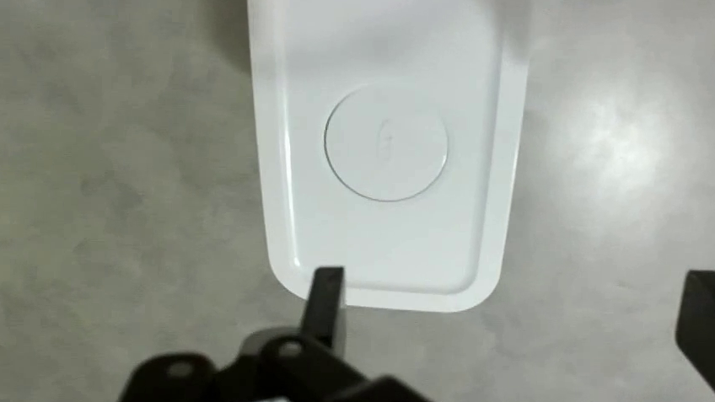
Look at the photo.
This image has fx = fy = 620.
Range to the surface at (647, 283)?
Answer: 17.4 in
Range to the surface at (18, 120)?
Answer: 18.4 in
Range to the surface at (111, 367)?
Answer: 22.5 in
Range to the surface at (599, 2)?
Answer: 14.4 in
